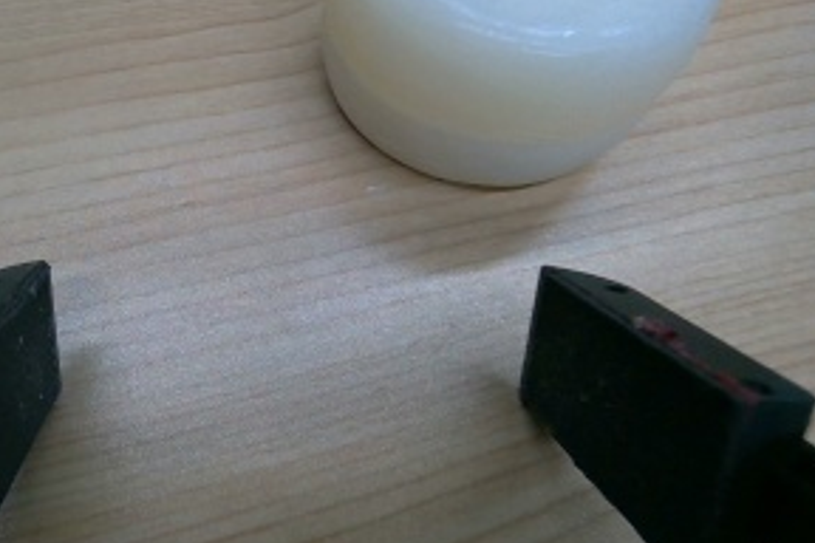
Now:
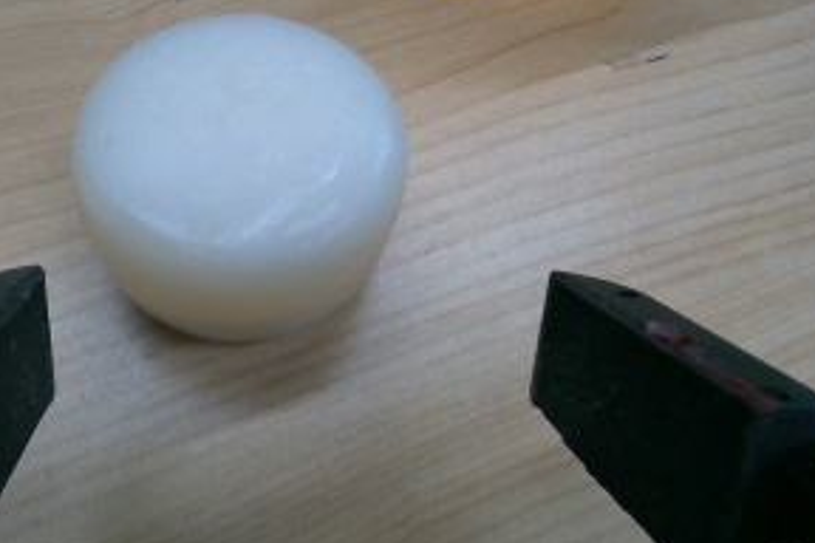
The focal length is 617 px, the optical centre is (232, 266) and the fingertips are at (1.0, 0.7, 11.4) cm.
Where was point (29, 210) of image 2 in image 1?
[238, 45]
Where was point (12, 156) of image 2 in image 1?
out of view
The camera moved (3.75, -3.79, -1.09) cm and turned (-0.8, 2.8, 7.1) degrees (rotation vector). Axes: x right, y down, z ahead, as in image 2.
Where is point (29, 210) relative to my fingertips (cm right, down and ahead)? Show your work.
In image 1: (238, 45)
Lens distortion: small
Corrected for the turn = (238, 45) rotated by (0.8, -2.8, -7.1) degrees = (180, 38)
Parallax in y = 38 - 210 = -172 px
Pixels from centre = 38 - 266 = -228 px
Depth = (focal length × move down - pixels from centre × move ahead) / parallax = (617 × (-3.79) - (-228) × (-1.09)) / (-172) = (-2338.43 - 248.52) / (-172) = -2586.95 / (-172) = 15.0 cm
Right of the camera = (x - centre x) × depth / focal length = (29 - 232) × 15.0 / 617 = -4.9 cm
Down from the camera = (y - centre y) × depth / focal length = (210 - 266) × 15.0 / 617 = -1.4 cm
Offset = (right, down, depth) - fingertips = (-4.9, -1.4, 15.0) - (1.0, 0.7, 11.4) = (-5.9, -2.1, 3.6) cm
Between the fingers? no
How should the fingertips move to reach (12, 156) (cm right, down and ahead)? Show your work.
In image 1: out of view, so can't triangulate
Depth by eye ≈ 15.7 cm
Right of the camera = (x - centre x) × depth / focal length = (12 - 232) × 15.7 / 617 = -5.6 cm
Down from the camera = (y - centre y) × depth / focal length = (156 - 266) × 15.7 / 617 = -2.8 cm
Offset = (right, down, depth) - fingertips = (-5.6, -2.8, 15.7) - (1.0, 0.7, 11.4) = (-6.6, -3.5, 4.3) cm
Between the fingers? no
